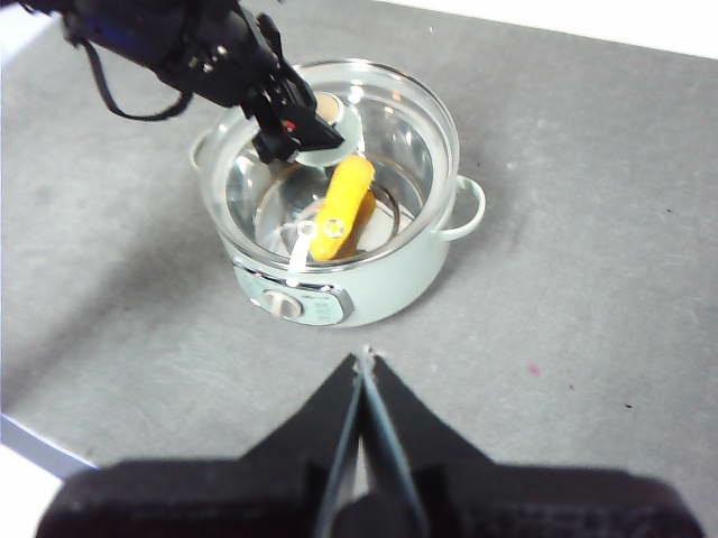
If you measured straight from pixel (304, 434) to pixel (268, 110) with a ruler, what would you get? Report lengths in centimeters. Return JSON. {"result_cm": 36.5}
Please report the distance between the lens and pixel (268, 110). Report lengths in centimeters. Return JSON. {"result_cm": 41.0}
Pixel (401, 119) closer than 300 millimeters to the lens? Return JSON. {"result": false}
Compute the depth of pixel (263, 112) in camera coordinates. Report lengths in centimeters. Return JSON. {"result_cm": 41.2}
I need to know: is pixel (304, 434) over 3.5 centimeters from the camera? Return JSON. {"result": true}
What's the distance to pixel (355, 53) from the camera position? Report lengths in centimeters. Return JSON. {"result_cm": 77.2}
